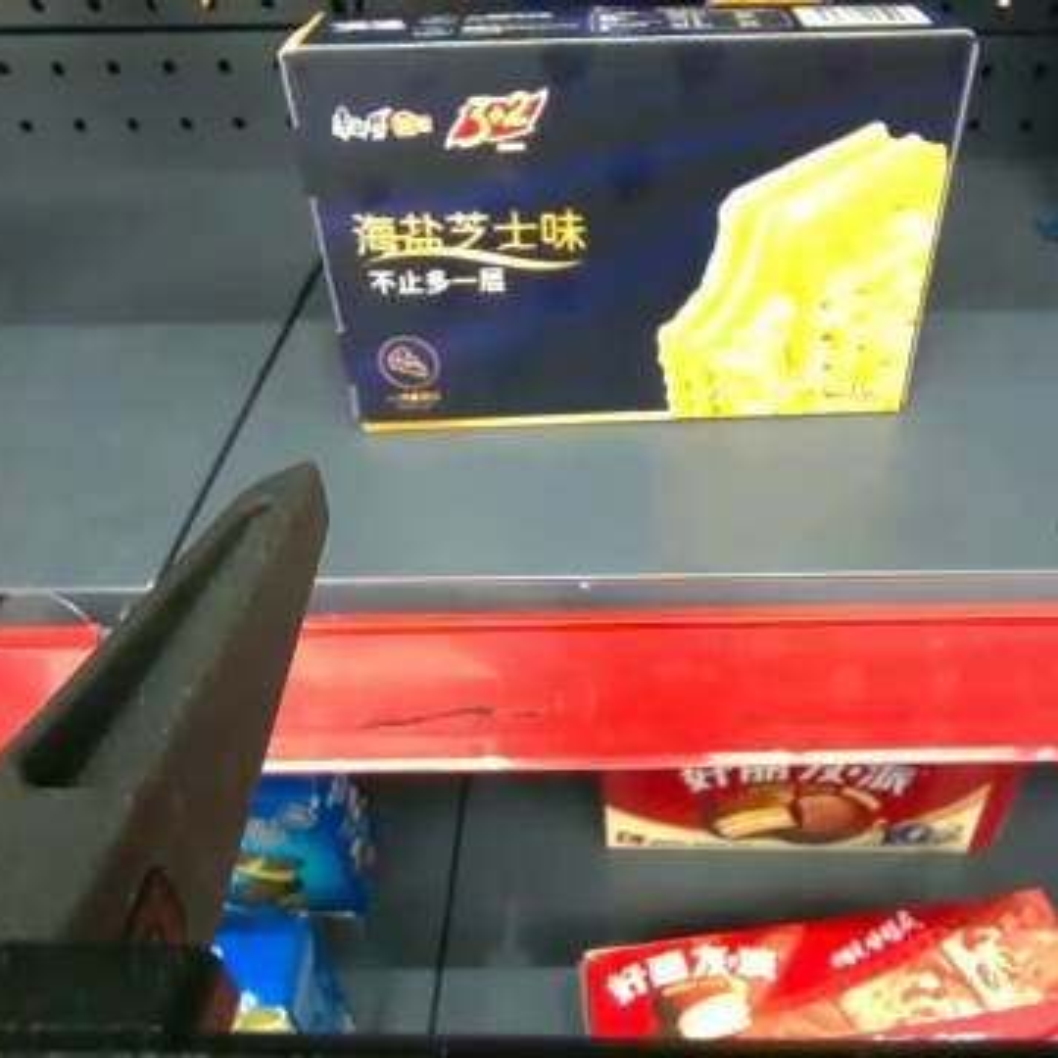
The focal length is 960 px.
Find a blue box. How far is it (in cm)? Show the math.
Pixel: (624, 221)
Opposite edges: (315, 224), (943, 202)
Span in pixels = √((943 − 315)² + (224 − 202)²) = 628 px
Real span ≈ 15.7 cm
Depth = focal length × real span ÷ span in pixels = 960 × 15.7 ÷ 628 = 24.0 cm
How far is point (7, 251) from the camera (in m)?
0.368
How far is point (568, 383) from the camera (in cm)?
27.0
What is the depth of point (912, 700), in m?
0.235
